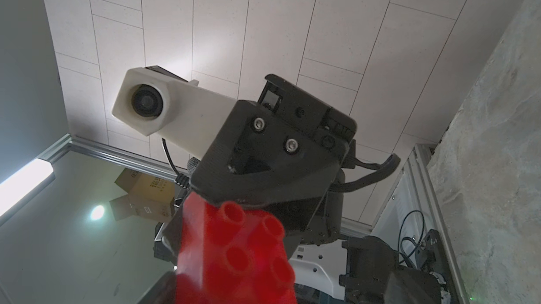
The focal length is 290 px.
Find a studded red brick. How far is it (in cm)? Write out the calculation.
Position in the image: (236, 269)
Opposite edges: (177, 264), (294, 277)
Span in the image = sqrt((294 - 177)^2 + (277 - 264)^2) = 118 px
True span ≈ 4.0 cm
Depth = focal length * true span / span in the image = 290 * 4.0 / 118 = 9.8 cm
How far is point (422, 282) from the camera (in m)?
0.421
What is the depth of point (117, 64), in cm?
73.6
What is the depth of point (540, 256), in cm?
29.7
